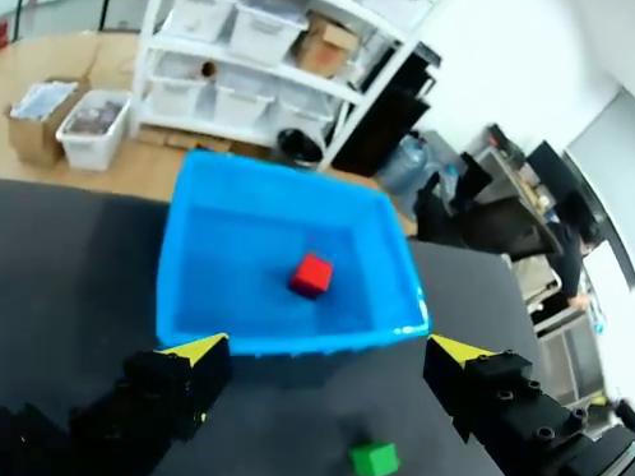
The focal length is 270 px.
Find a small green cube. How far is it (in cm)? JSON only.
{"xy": [374, 460], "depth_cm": 17.3}
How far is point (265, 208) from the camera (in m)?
0.285
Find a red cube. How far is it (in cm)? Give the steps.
Position in the image: (311, 277)
Endpoints: (303, 295), (323, 259)
Apparent size = sqrt((323 - 303)^2 + (295 - 259)^2) = 41 px
Real size ≈ 4.0 cm
Depth = focal length * real size / apparent size = 270 * 4.0 / 41 = 26.3 cm
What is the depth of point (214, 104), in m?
1.158
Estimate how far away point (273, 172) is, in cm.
24.7
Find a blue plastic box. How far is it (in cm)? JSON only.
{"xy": [246, 217], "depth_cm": 28.2}
